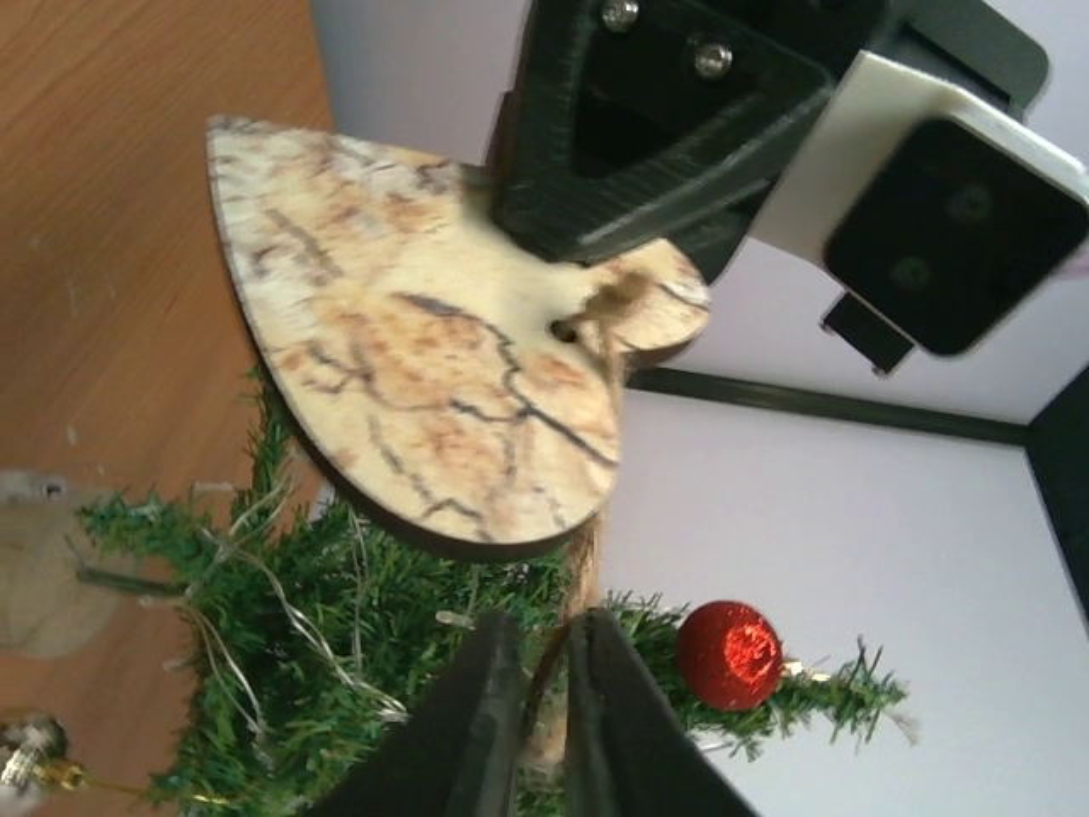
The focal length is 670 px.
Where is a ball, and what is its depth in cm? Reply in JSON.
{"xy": [727, 645], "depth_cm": 29.4}
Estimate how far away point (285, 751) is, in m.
0.26
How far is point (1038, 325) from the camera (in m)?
0.81
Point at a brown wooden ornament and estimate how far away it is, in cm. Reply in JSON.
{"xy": [402, 319], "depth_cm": 8.3}
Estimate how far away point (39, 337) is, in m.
0.38
